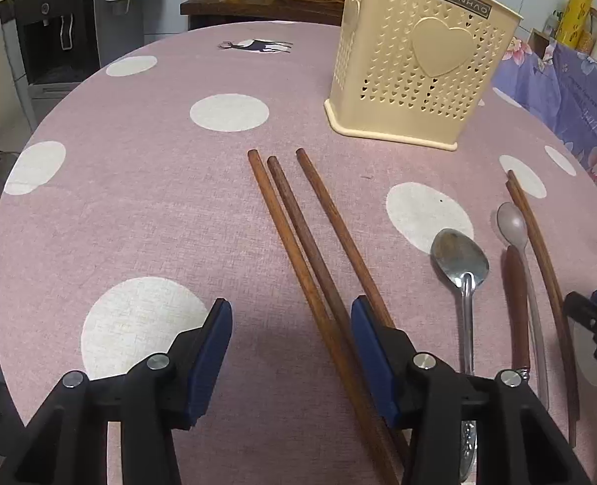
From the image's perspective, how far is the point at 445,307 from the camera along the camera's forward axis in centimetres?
16.2

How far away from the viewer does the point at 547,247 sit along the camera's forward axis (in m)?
0.209

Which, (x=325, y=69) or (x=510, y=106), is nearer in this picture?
(x=325, y=69)

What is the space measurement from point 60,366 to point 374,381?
0.471 feet

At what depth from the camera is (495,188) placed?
24.5cm

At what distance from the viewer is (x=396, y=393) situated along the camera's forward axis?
0.065m

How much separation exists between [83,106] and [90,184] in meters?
0.141

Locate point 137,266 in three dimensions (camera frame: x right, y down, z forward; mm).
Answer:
(-87, 14, 149)

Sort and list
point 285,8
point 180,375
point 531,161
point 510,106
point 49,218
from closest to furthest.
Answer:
point 180,375 < point 49,218 < point 531,161 < point 510,106 < point 285,8

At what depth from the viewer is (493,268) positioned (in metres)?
0.184

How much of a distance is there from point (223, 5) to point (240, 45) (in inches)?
17.39

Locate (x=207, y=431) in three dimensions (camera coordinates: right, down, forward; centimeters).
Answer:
(-3.8, 8.2, 10.8)

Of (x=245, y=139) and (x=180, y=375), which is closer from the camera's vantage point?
(x=180, y=375)

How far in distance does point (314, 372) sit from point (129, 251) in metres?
0.118

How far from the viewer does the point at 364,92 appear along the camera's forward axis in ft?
0.713

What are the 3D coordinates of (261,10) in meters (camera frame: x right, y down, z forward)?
(-0.094, -0.605, 0.620)

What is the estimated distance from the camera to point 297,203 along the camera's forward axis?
0.194 metres

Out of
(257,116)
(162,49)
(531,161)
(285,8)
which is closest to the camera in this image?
(257,116)

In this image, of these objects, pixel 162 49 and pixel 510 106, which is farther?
pixel 510 106

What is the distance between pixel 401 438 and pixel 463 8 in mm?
273

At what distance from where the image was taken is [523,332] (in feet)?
0.483

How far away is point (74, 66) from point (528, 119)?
1105mm

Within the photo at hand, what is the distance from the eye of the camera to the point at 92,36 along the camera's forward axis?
19.97 inches
